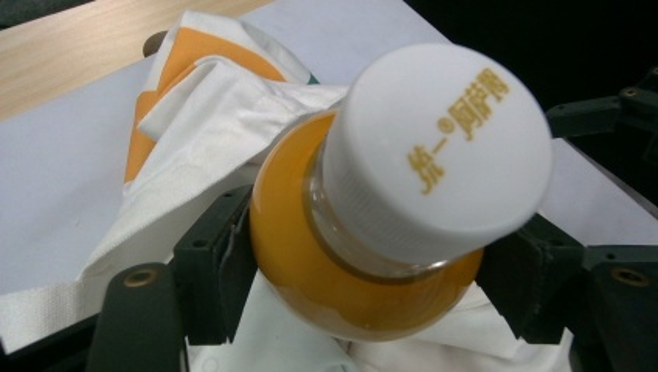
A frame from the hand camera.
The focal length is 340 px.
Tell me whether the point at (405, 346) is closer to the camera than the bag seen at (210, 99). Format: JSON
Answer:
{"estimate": false}
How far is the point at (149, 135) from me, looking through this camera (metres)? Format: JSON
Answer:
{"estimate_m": 0.183}
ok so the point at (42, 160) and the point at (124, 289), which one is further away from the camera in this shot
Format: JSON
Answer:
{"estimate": "point at (42, 160)"}
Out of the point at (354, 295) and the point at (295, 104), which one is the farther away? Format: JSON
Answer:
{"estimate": "point at (295, 104)"}
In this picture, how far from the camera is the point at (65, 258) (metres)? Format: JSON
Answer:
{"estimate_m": 0.206}
